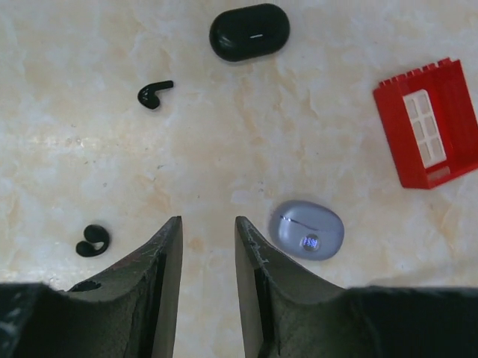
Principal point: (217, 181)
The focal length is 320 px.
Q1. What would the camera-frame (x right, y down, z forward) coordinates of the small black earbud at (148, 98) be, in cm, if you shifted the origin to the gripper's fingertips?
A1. (-5.1, -8.6, 10.9)

